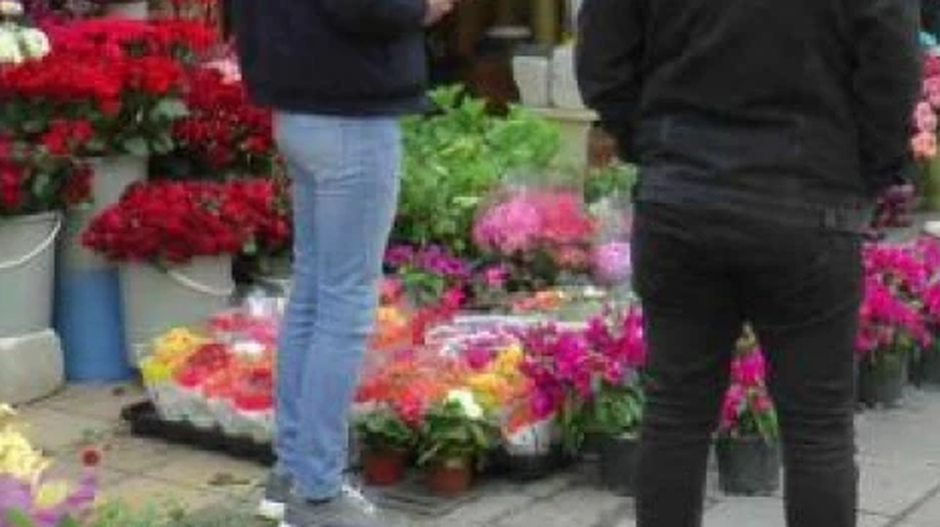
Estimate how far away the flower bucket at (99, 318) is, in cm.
602.7
